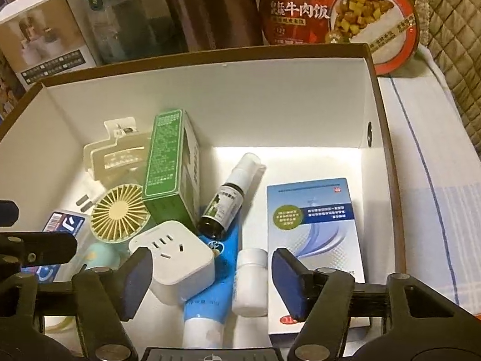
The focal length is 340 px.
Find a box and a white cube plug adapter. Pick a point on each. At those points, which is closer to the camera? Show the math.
Box: pixel (42, 32), depth ~ 40.8 cm
White cube plug adapter: pixel (184, 270), depth ~ 23.0 cm
Comparison: 23.0 < 40.8
Answer: white cube plug adapter
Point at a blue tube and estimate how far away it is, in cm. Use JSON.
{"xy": [206, 311], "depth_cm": 23.0}
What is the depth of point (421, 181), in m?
0.276
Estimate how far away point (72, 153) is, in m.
0.407
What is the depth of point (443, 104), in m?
0.327
